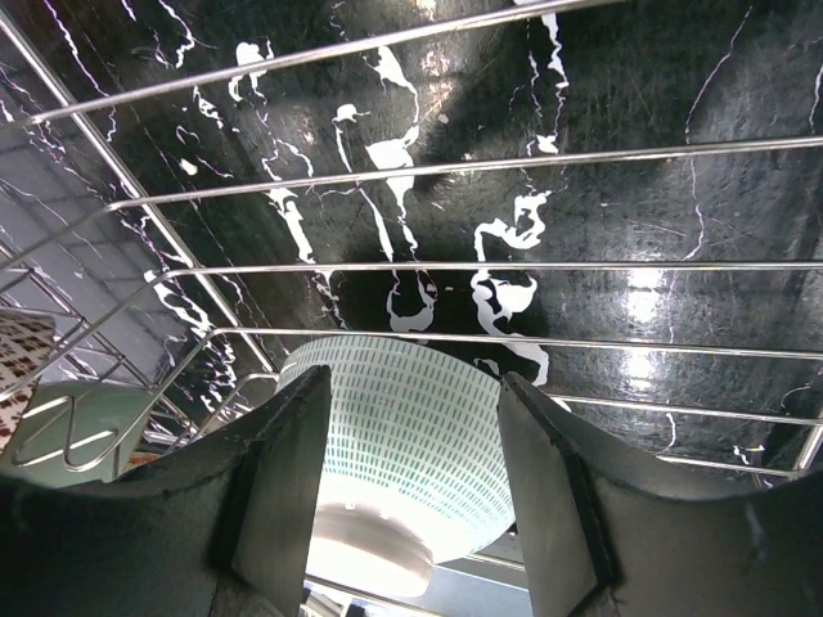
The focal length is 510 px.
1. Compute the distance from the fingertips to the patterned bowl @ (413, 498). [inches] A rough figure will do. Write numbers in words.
two inches
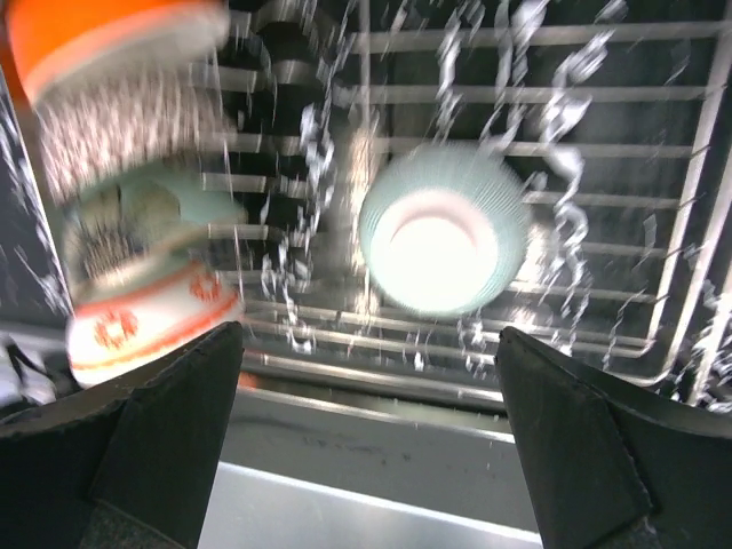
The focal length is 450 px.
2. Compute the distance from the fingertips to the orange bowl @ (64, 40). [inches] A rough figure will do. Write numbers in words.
eight inches
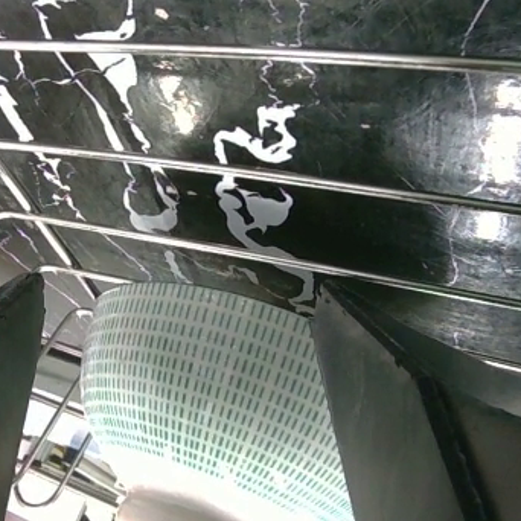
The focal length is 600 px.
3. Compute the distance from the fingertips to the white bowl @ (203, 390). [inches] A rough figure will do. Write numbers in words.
one inch
